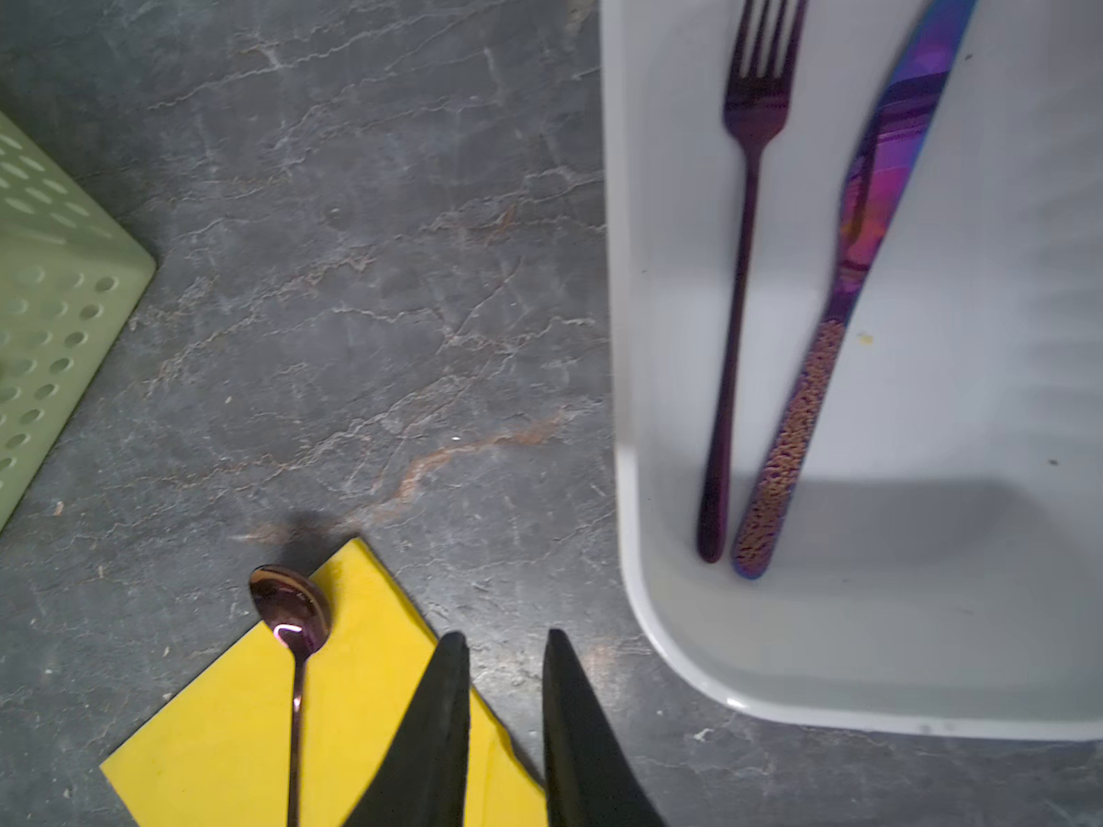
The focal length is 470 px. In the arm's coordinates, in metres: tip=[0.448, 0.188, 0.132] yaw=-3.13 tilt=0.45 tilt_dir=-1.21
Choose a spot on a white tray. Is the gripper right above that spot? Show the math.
White tray: pixel (1040, 252)
Spot straight below the gripper: (542, 508)
Offset right in the image ~ 0.180 m
Offset up in the image ~ 0.096 m
Image right, in the arm's axes = (cos(yaw), sin(yaw)) = (cos(-3.13), sin(-3.13)) = (-1.000, -0.012)
Image up, in the arm's axes = (-sin(yaw), cos(yaw)) = (0.012, -1.000)
Move = offset right * image right + offset up * image up = 0.180 * (-1.000, -0.012) + 0.096 * (0.012, -1.000) = (-0.179, -0.098) m
New position = tip + move = (0.448, 0.188) + (-0.179, -0.098) = (0.269, 0.090) m
Distance to move = sqrt((-0.179)**2 + (-0.098)**2) = 0.204 m
Lined up (within 0.02 m)? 0.204 >= 0.02, so no
